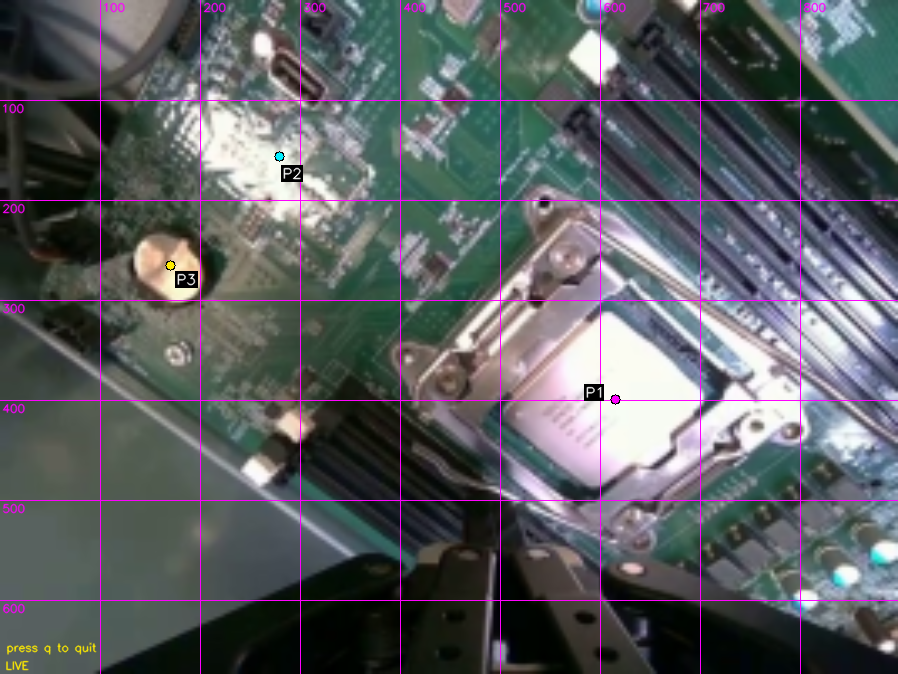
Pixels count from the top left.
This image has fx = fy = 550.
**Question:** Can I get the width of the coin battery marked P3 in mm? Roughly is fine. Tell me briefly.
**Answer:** I'd say 21 mm.

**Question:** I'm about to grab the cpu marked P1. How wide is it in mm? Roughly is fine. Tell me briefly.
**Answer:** Looks like 43 mm.

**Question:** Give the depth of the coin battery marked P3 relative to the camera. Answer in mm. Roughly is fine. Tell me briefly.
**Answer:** Close to 152 mm.

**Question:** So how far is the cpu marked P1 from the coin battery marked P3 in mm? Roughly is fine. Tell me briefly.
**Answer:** ~127 mm

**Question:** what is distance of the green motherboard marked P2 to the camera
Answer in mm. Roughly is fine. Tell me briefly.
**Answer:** Looks like 142 mm.

